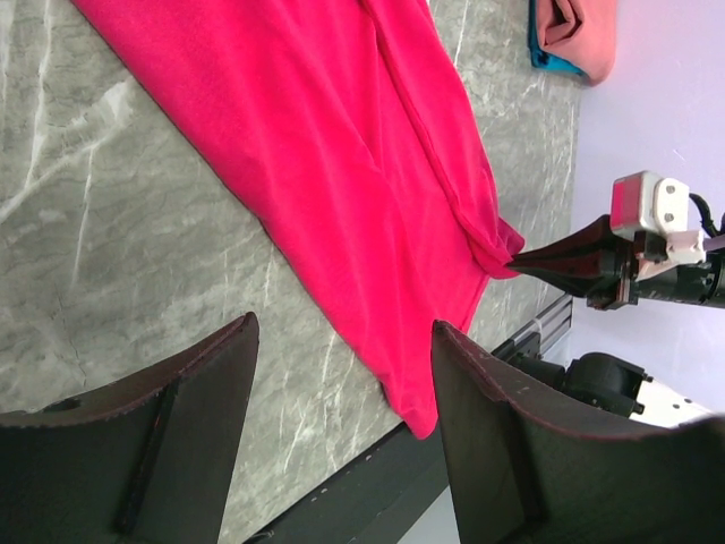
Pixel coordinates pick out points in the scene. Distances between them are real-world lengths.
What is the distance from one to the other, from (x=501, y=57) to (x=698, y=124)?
1.274ft

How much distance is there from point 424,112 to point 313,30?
12.8cm

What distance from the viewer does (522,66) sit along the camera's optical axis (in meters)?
0.51

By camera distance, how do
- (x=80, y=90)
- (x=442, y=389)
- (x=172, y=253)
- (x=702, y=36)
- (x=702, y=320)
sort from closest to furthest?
(x=442, y=389) → (x=80, y=90) → (x=172, y=253) → (x=702, y=36) → (x=702, y=320)

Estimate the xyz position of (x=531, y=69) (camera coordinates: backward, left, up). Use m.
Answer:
(-0.532, -0.207, 0.248)

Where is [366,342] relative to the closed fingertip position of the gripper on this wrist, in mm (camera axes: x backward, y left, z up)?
(-188, -10, -34)

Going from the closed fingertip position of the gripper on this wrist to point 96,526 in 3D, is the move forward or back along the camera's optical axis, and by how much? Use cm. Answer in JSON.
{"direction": "back", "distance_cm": 8.4}

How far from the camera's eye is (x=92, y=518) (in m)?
0.06

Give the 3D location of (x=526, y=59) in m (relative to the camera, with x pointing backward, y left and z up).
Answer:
(-0.513, -0.193, 0.251)

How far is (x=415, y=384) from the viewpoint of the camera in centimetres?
40.3

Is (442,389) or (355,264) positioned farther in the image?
(355,264)

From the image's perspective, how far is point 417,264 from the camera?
1.259 feet

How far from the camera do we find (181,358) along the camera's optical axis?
10.4cm

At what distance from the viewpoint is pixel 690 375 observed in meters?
0.72

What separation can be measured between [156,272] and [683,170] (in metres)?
0.76

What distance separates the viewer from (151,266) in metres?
0.21

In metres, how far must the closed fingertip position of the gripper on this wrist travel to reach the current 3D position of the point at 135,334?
0.12

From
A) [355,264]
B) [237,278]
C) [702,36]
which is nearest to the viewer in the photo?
[237,278]

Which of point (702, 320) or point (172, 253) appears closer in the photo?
point (172, 253)

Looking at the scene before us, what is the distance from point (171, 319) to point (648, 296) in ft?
1.20

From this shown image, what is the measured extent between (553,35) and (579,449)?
55.2 centimetres

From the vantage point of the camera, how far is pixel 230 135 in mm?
225

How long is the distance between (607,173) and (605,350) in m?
0.31

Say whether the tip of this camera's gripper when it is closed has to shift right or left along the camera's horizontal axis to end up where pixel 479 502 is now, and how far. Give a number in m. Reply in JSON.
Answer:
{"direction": "right", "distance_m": 0.030}

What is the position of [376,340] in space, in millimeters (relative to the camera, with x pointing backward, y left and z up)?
(-346, -12, -51)

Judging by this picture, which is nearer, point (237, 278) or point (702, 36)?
point (237, 278)

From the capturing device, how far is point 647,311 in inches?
29.10
